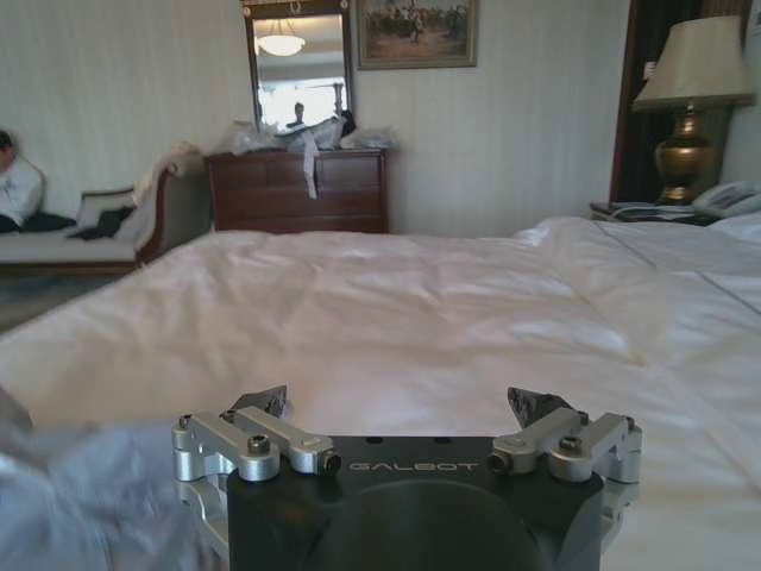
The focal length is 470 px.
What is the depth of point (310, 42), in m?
3.15
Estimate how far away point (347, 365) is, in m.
0.65
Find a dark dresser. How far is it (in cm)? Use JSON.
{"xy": [257, 187], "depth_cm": 301.8}
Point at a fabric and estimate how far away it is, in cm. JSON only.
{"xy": [21, 179], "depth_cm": 348.6}
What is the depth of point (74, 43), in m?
3.32
